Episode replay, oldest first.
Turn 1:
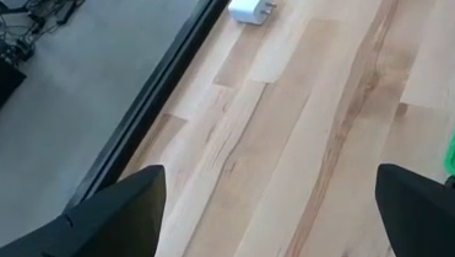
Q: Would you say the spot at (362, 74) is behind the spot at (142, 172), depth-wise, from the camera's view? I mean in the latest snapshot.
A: Yes
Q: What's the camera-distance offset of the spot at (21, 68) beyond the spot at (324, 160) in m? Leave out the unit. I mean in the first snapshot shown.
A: 2.388
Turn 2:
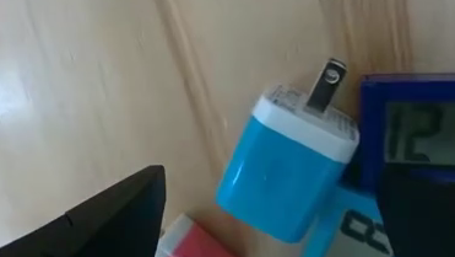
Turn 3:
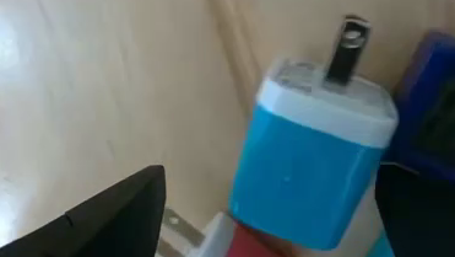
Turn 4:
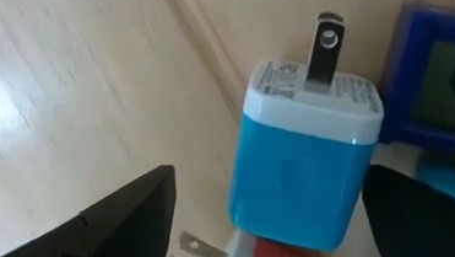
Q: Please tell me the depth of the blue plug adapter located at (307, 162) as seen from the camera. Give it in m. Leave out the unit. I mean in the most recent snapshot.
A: 0.090
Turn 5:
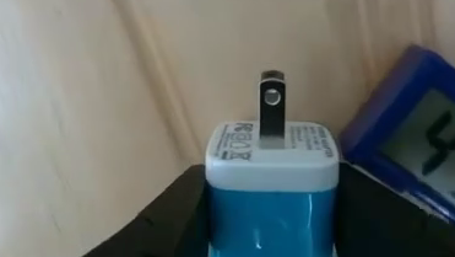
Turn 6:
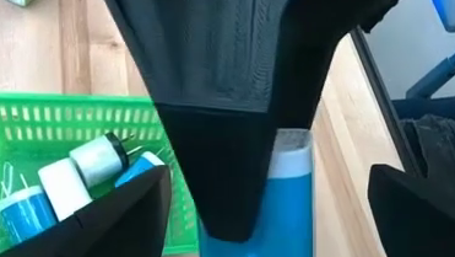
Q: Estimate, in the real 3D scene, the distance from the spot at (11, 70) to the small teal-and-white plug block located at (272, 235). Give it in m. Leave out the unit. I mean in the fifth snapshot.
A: 0.096
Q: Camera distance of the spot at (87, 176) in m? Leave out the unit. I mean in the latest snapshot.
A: 0.288
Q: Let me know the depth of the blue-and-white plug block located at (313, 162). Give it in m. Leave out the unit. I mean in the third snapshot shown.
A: 0.091
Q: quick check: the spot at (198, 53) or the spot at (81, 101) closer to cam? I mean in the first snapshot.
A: spot at (198, 53)
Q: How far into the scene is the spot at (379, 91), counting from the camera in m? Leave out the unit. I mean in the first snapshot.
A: 0.375
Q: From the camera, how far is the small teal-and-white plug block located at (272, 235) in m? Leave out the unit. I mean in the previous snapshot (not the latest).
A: 0.094
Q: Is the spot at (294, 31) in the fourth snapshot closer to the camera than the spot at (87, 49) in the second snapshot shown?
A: Yes
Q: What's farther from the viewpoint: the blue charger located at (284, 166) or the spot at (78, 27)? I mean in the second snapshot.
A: spot at (78, 27)
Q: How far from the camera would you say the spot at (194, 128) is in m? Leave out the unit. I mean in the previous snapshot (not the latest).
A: 0.123
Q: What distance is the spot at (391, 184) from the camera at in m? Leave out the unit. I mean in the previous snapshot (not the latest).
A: 0.105
